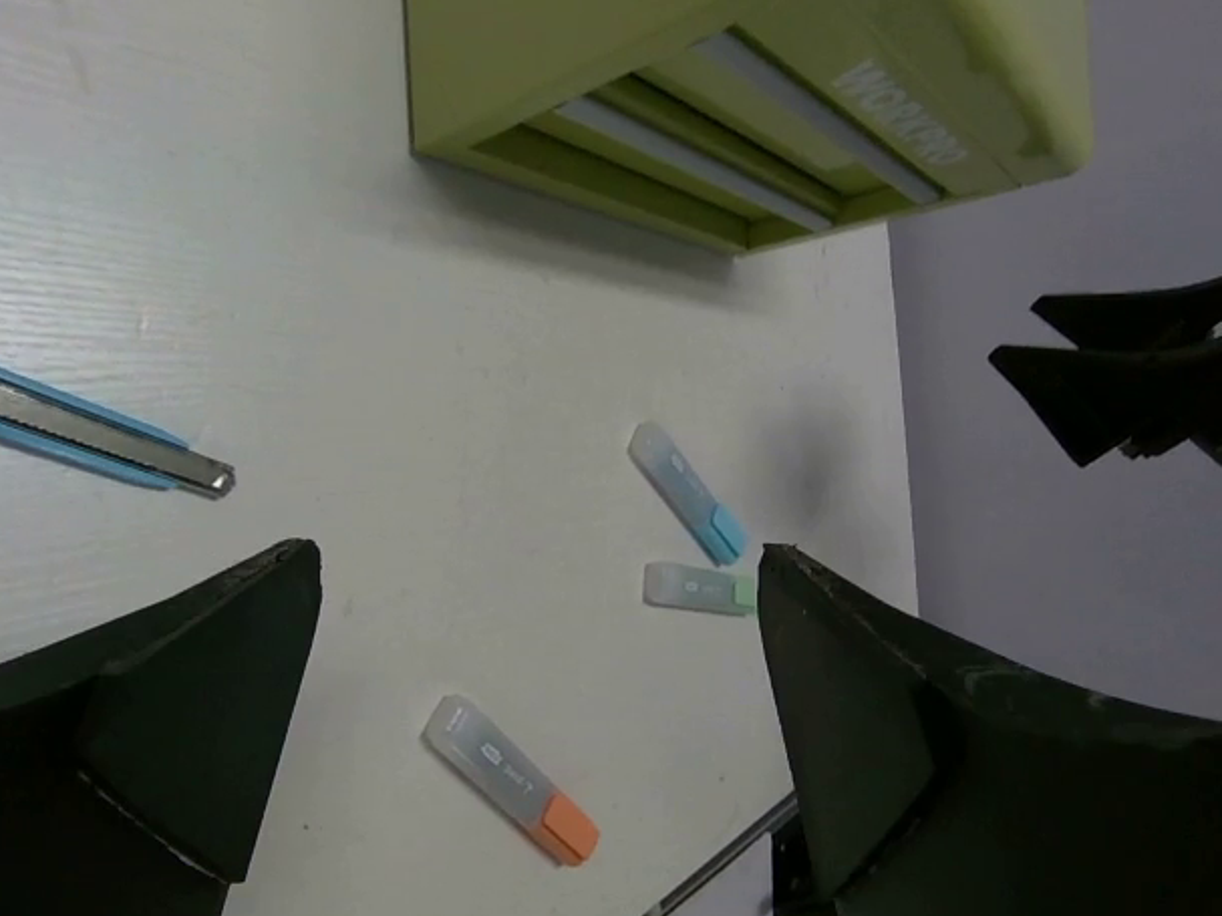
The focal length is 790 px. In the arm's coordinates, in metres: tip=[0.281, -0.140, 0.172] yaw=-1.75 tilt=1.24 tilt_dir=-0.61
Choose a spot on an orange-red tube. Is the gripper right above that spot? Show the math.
Orange-red tube: at (512, 780)
Going straight down, the gripper lands at: (167, 569)
Offset right in the picture ≈ 0.155 m
Offset up in the picture ≈ -0.090 m
Picture right, in the arm's axes = (cos(yaw), sin(yaw)) = (cos(-1.75), sin(-1.75)) = (-0.178, -0.984)
Picture up, in the arm's axes = (-sin(yaw), cos(yaw)) = (0.984, -0.178)
Move = offset right × picture right + offset up × picture up = 0.155 × (-0.178, -0.984) + (-0.090) × (0.984, -0.178) = (-0.116, -0.136) m
Target = tip + move = (0.281, -0.140) + (-0.116, -0.136) = (0.165, -0.276) m
Length of the move = √((-0.116)² + (-0.136)²) = 0.179 m
Lined up (within 0.02 m)? 0.179 ≥ 0.02, so no
